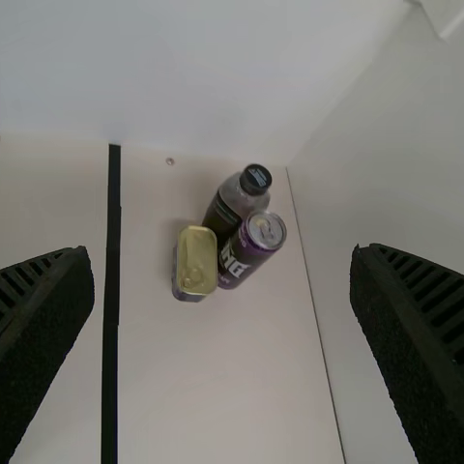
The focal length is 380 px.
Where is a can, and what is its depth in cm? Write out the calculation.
Location: (260, 236)
Opposite edges: (233, 235), (261, 264)
Size in pixels = sqrt((261 - 233)**2 + (264 - 235)**2) = 40 px
Actual size ~ 5.1 cm
Depth = focal length * actual size / size in pixels = 380 * 5.1 / 40 = 48.4 cm
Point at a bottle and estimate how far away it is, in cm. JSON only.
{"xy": [243, 193], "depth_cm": 48.7}
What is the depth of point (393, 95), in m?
0.491
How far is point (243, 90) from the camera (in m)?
0.550
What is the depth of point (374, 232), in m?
0.514
